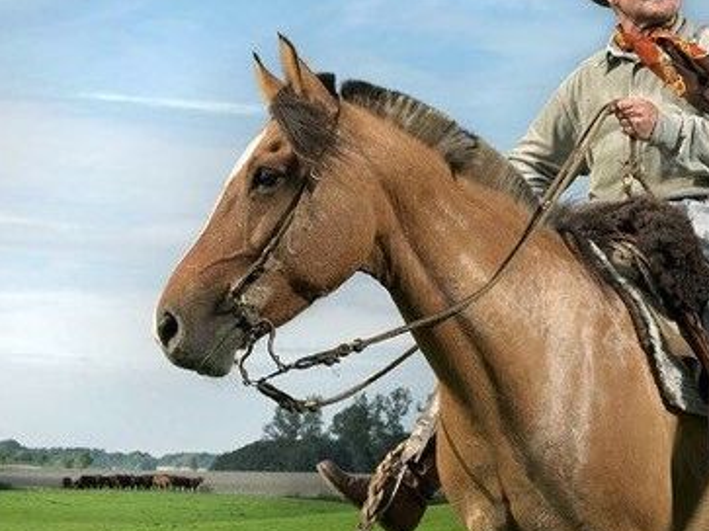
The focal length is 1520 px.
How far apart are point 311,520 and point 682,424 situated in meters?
8.74

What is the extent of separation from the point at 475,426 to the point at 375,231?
808 millimetres

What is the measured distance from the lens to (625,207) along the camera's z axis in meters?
5.75

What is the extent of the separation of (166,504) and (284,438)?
6955 millimetres

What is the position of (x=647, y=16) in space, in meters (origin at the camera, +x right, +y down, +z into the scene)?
(1.05, -0.89, 5.65)

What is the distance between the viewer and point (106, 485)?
39.1 ft

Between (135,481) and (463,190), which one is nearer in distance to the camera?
(463,190)

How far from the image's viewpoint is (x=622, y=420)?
522cm

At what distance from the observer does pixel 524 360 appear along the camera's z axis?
515 centimetres

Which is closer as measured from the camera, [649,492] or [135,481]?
[649,492]

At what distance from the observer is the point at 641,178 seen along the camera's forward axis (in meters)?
6.03

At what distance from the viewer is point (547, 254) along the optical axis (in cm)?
537

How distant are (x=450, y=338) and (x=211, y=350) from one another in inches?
39.1

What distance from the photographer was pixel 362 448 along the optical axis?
6.30 metres

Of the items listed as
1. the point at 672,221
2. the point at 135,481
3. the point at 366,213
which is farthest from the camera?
the point at 135,481

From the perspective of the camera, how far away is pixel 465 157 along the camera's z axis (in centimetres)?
518

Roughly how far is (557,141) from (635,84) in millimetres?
455

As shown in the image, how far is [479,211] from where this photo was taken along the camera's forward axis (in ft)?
16.9

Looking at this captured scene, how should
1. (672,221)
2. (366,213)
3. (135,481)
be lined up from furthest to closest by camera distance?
(135,481) → (672,221) → (366,213)

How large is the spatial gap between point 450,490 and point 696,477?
89cm

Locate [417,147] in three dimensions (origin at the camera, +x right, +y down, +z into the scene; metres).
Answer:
(0.20, -0.38, 5.07)

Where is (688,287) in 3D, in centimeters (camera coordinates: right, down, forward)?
(120, 9, 557)
